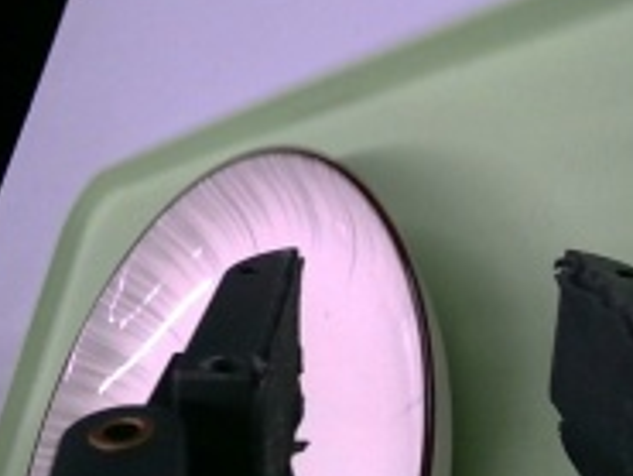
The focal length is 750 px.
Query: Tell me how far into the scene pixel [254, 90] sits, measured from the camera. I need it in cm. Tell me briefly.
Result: Pixel [254, 90] is at a depth of 32.3 cm.
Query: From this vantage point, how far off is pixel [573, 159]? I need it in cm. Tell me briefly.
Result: Pixel [573, 159] appears at a camera distance of 17.4 cm.
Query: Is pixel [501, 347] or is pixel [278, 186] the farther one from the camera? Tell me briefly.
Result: Of the two, pixel [501, 347] and pixel [278, 186], the farther is pixel [278, 186].
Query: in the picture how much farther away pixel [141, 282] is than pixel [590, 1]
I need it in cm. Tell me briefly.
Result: Measured from the camera, pixel [141, 282] sits behind pixel [590, 1] by 8.0 cm.
